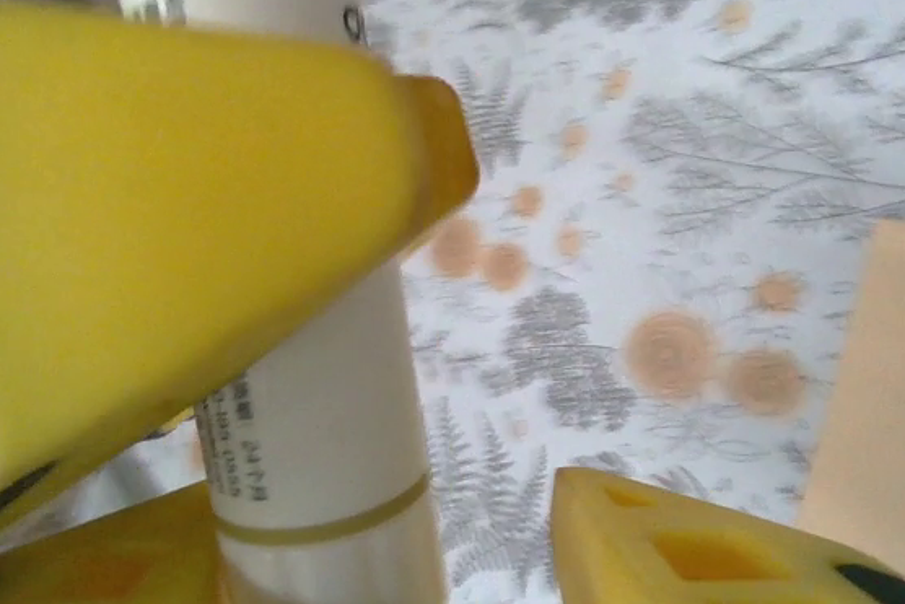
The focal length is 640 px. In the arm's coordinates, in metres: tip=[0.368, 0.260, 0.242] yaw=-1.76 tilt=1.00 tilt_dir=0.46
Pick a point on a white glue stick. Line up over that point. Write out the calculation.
White glue stick: at (311, 438)
Going straight down, the gripper lands at: (795, 460)
Offset right in the image ≈ 0.018 m, ignoring height (the point only appears left of the landing spot because of the viewpoint)
Offset up in the image ≈ 0.008 m
Image right, in the arm's axes = (cos(yaw), sin(yaw)) = (cos(-1.76), sin(-1.76)) = (-0.188, -0.982)
Image up, in the arm's axes = (-sin(yaw), cos(yaw)) = (0.982, -0.188)
Move = offset right × image right + offset up × image up = 0.018 × (-0.188, -0.982) + 0.008 × (0.982, -0.188) = (0.004, -0.019) m
New position = tip + move = (0.368, 0.260) + (0.004, -0.019) = (0.372, 0.241) m
Length of the move = √(0.004² + (-0.019)²) = 0.019 m
Lined up before the move (within 0.02 m)? 0.019 < 0.02, so yes
